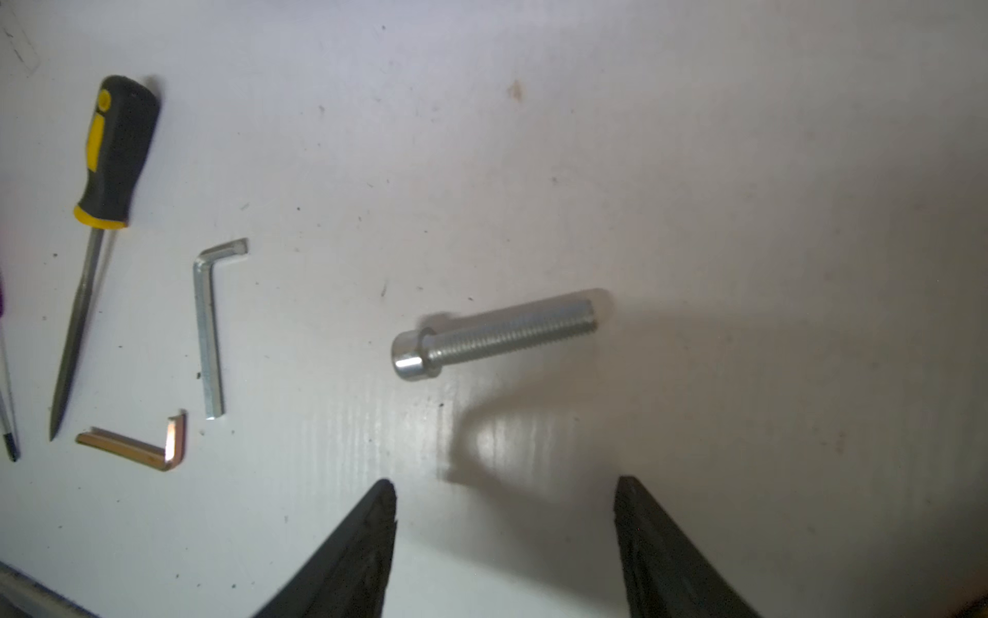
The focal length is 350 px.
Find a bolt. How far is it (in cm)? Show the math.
Pixel: (494, 333)
Edge pixels: (392, 359), (596, 321)
Size in the image = sqrt((596 - 392)^2 + (359 - 321)^2) = 208 px
True size ≈ 6.6 cm
Distance = focal length * true size / size in the image = 350 * 6.6 / 208 = 11.1 cm
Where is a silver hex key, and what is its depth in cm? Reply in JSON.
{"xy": [209, 326], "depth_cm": 14.0}
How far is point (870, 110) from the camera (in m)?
0.081
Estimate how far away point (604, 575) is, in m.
0.101
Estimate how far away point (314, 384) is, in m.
0.126
